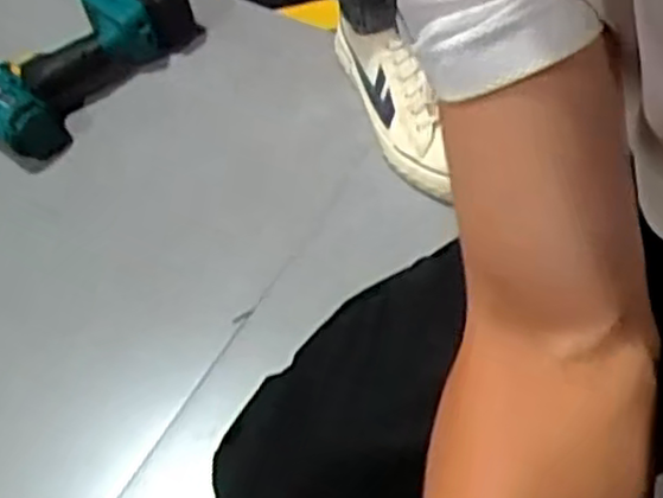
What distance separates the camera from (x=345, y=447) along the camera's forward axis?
52.1 centimetres

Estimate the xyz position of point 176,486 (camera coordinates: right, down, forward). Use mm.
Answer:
(-123, 189, 684)

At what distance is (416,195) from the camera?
82.4cm

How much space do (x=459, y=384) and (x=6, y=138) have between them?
65.3cm

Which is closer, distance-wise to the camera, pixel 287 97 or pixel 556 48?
pixel 556 48

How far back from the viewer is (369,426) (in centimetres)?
51.4

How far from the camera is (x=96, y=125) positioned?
2.837 feet

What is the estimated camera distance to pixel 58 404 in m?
0.91

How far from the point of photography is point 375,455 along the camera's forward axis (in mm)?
515

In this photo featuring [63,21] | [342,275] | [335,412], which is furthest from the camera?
[63,21]

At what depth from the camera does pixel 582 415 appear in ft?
0.99

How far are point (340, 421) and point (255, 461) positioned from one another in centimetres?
7.8

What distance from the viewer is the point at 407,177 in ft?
2.65

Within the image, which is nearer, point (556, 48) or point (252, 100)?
point (556, 48)

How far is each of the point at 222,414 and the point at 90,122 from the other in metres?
0.33

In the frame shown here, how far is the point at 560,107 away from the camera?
0.893 feet

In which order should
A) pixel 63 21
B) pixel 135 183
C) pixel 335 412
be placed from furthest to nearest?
pixel 63 21, pixel 135 183, pixel 335 412

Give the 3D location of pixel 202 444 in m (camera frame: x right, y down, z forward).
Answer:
(-0.106, 0.160, 0.705)

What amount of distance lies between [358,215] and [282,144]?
0.384 ft

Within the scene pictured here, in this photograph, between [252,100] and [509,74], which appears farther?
[252,100]

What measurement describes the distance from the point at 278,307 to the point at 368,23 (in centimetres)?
28.0

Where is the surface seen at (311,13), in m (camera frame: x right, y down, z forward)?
(-0.022, -0.256, 0.937)

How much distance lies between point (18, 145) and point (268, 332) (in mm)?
313
